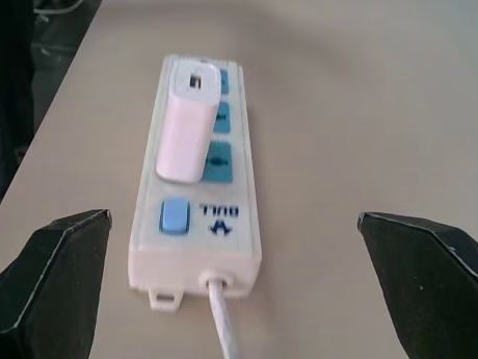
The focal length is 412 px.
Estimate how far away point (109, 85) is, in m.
0.33
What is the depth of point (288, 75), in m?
0.38
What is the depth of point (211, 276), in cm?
18.1
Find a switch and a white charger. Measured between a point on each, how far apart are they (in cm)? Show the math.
Switch: pixel (176, 217), depth ≈ 18.1 cm
White charger: pixel (191, 120), depth ≈ 17.8 cm
Offset across the image ≈ 4.2 cm
Depth offset = 18.1 - 17.8 = 0.3 cm
Straight-line distance = sqrt(offset across the image^2 + depth offset^2) = sqrt(4.2^2 + 0.3^2) = 4.2 cm
